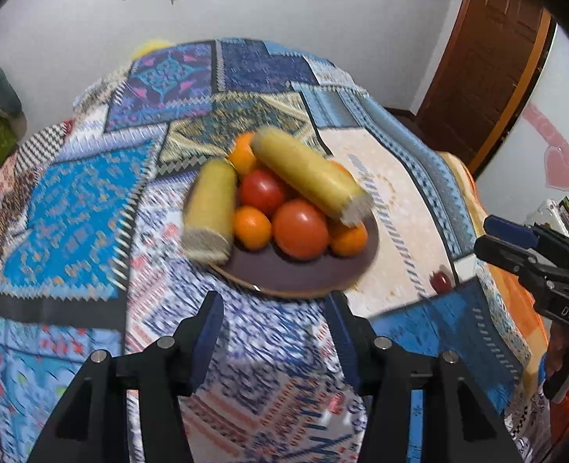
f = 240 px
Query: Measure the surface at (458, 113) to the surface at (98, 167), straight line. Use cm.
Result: about 224.3 centimeters
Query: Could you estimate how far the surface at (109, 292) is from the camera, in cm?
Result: about 15.8 centimeters
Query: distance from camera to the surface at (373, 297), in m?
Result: about 0.201 meters
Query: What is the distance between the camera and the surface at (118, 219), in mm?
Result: about 195 millimeters
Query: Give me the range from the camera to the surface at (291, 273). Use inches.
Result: about 7.7 inches
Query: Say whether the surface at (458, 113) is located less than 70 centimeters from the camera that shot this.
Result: no
